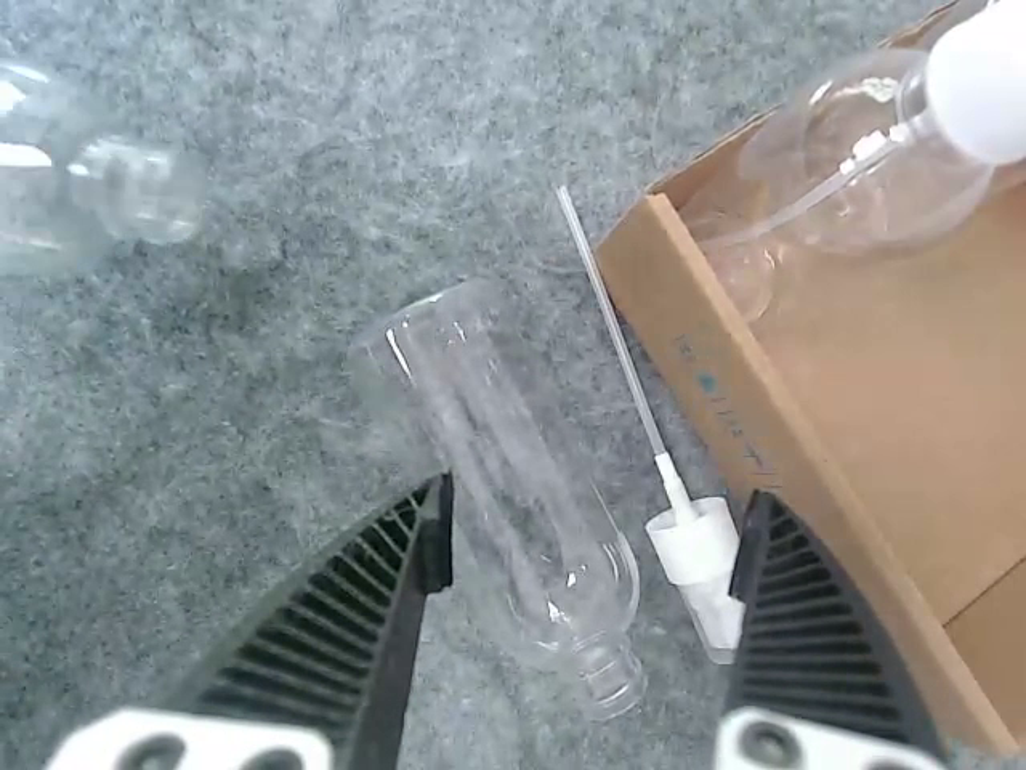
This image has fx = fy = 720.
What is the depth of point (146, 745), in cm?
7.3
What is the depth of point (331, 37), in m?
0.252
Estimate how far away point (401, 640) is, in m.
0.104
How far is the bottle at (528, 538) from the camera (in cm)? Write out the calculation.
Physical span ≈ 14.3 cm
Edges: (413, 304), (615, 714)
Span in pixels = √((615 − 413)² + (714 − 304)²) = 457 px
Depth = focal length × physical span ÷ span in pixels = 720 × 14.3 ÷ 457 = 22.5 cm
